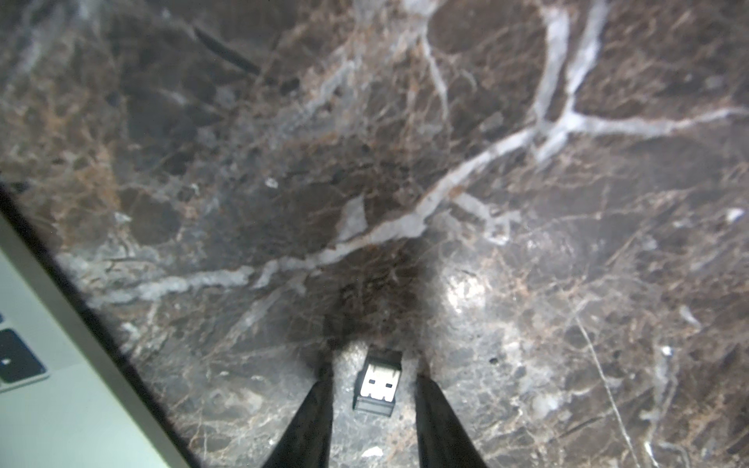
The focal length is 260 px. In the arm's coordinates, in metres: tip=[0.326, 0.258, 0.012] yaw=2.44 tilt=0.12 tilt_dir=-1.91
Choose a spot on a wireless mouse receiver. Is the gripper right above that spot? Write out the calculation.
Wireless mouse receiver: pixel (377, 384)
Where the gripper would land: (372, 390)
Offset right in the image ≈ 0.003 m
Offset up in the image ≈ 0.006 m
Image right, in the arm's axes = (cos(yaw), sin(yaw)) = (cos(2.44), sin(2.44)) = (-0.764, 0.645)
Image up, in the arm's axes = (-sin(yaw), cos(yaw)) = (-0.645, -0.764)
Move = offset right × image right + offset up × image up = 0.003 × (-0.764, 0.645) + 0.006 × (-0.645, -0.764) = (-0.006, -0.003) m
Goal = tip + move = (0.326, 0.258) + (-0.006, -0.003) = (0.320, 0.255) m
Length of the move = √((-0.006)² + (-0.003)²) = 0.007 m
Lined up (within 0.02 m)? 0.007 < 0.02, so yes
